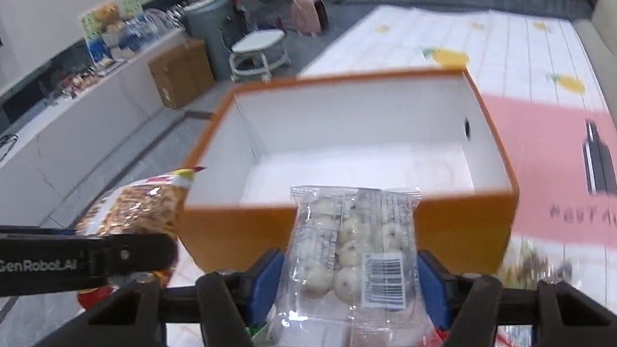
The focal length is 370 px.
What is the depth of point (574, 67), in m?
0.641
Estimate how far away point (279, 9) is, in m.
2.699
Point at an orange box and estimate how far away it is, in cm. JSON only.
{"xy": [403, 129], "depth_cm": 47.9}
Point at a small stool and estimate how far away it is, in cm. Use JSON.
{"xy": [252, 49], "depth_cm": 158.4}
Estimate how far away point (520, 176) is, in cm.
43.3
